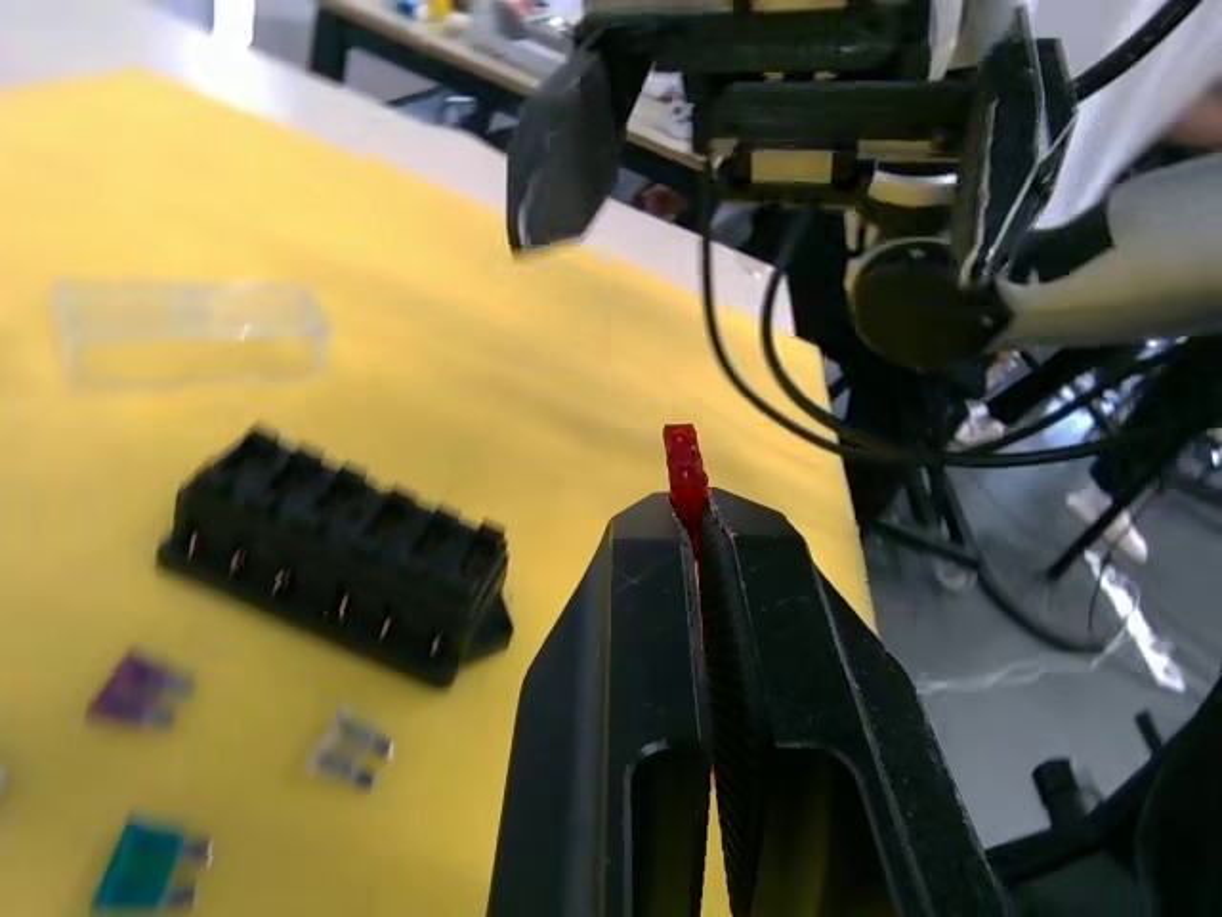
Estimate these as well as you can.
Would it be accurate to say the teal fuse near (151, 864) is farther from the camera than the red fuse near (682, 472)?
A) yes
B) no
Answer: A) yes
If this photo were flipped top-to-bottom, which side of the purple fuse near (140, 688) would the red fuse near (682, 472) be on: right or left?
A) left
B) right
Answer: B) right
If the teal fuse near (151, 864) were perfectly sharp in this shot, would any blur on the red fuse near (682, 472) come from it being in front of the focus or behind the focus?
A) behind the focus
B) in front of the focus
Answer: B) in front of the focus
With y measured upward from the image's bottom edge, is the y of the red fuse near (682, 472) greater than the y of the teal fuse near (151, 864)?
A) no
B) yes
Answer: B) yes
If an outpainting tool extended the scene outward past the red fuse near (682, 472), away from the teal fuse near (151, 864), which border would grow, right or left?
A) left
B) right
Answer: B) right
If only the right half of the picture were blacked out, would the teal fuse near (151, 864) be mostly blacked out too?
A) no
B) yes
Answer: A) no
